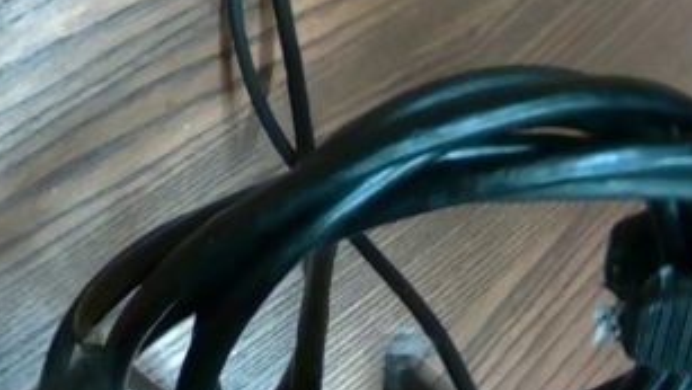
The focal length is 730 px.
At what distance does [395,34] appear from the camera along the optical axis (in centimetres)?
24.1

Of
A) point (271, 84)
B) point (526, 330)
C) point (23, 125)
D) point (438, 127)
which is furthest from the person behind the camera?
point (526, 330)

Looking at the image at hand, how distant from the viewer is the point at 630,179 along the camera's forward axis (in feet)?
0.32

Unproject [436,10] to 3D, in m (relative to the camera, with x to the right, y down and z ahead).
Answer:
(0.030, -0.063, 0.248)

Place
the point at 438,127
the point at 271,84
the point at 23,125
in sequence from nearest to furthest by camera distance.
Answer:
the point at 438,127 < the point at 23,125 < the point at 271,84

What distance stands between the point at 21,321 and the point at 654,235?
0.15m

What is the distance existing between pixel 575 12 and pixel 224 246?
0.23 metres

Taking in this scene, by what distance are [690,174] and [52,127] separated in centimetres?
15.0

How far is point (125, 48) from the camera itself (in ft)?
0.63

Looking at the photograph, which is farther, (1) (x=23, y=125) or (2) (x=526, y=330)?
(2) (x=526, y=330)

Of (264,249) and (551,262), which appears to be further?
(551,262)

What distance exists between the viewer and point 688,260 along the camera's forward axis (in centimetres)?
11.7

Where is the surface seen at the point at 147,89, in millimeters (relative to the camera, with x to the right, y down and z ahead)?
(-55, -30, 198)

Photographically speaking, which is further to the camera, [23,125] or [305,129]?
[305,129]

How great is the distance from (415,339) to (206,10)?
0.14 m

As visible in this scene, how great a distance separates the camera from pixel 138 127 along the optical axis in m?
0.20

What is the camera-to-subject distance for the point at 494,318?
288 mm

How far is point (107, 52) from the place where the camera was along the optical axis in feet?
0.62

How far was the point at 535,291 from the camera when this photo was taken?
0.30 m

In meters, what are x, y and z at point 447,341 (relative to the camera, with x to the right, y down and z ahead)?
(0.035, 0.052, 0.277)

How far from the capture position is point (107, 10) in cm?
18.7

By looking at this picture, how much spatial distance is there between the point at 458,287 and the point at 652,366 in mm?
152
